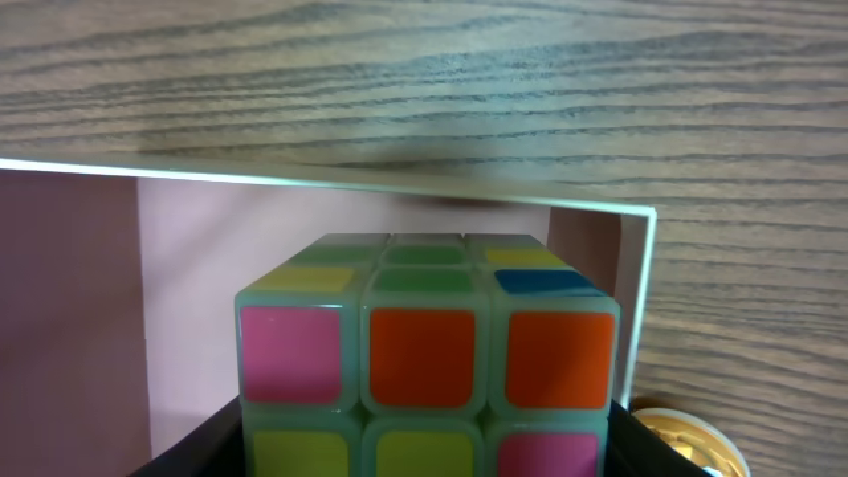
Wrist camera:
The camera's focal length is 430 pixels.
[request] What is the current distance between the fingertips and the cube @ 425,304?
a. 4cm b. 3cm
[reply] a
